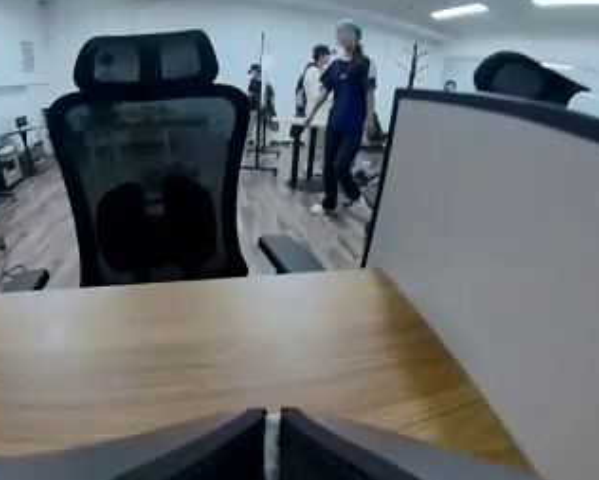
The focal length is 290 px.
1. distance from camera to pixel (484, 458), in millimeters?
179 millimeters
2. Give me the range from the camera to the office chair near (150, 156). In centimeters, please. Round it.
70 centimeters
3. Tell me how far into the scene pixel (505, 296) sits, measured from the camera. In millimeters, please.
224 millimeters
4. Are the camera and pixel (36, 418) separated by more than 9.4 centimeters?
Yes
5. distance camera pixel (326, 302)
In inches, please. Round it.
14 inches
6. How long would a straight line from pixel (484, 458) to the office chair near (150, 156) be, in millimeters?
857 millimeters
